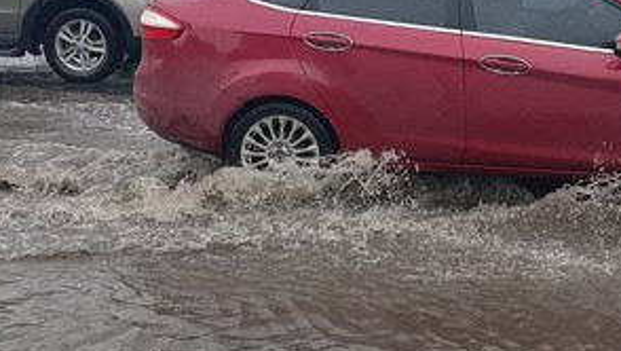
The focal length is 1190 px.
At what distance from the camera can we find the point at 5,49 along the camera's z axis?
10883mm

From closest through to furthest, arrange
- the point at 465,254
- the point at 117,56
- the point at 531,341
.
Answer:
the point at 531,341 < the point at 465,254 < the point at 117,56

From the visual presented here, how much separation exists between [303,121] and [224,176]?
55 centimetres

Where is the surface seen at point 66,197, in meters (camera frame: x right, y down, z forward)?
(-1.40, 0.12, 7.09)

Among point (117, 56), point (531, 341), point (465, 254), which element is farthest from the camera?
point (117, 56)

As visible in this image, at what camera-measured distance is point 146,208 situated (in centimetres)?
679

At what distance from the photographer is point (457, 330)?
513 centimetres

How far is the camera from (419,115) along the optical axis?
22.0 feet

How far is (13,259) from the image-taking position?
6.10 metres

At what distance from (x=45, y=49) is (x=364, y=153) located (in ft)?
16.4

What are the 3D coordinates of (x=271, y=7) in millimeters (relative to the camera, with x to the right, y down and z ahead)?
(-228, -985, 6978)

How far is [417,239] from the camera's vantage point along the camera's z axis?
630 centimetres

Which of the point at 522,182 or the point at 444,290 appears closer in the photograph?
the point at 444,290

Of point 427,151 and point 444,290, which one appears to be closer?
point 444,290

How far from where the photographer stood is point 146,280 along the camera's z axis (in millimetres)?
5785

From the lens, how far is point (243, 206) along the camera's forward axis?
22.3 ft

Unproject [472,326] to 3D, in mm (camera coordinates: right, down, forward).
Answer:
(704, 657, 5169)

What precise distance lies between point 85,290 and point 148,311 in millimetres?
420

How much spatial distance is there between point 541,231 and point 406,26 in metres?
1.40

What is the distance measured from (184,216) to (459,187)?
1659 mm

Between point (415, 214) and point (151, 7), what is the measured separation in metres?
2.12

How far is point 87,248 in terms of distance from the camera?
6.22 m

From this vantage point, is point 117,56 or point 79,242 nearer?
point 79,242
